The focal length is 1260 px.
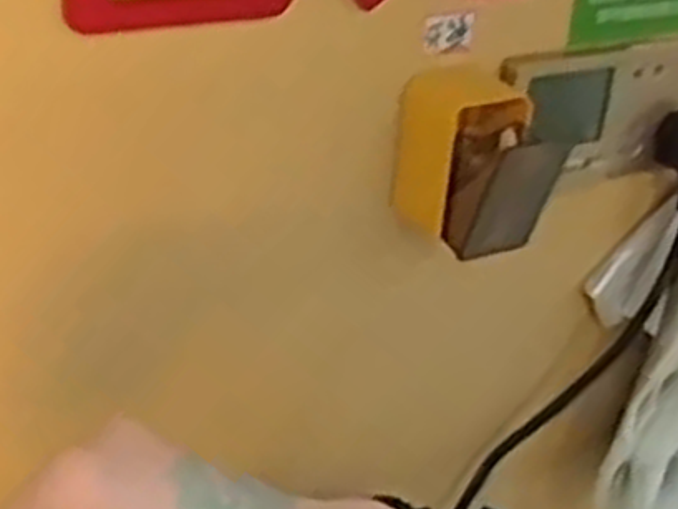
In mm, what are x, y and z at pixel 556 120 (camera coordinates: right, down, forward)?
(131, -81, 771)

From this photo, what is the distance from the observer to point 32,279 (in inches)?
25.75

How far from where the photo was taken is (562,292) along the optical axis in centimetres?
83.6

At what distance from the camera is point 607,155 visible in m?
0.801

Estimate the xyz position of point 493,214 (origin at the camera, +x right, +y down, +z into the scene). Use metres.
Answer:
(0.083, -0.021, 0.687)

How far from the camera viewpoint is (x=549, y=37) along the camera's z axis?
0.739 metres

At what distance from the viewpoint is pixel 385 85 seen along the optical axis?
70.8cm

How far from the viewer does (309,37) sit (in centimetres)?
67.2

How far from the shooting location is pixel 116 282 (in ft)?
2.244

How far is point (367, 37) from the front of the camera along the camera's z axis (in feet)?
2.242

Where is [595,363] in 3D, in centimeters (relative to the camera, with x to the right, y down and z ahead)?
(17.3, 7.4, 86.0)

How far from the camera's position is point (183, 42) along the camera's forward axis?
0.639 meters
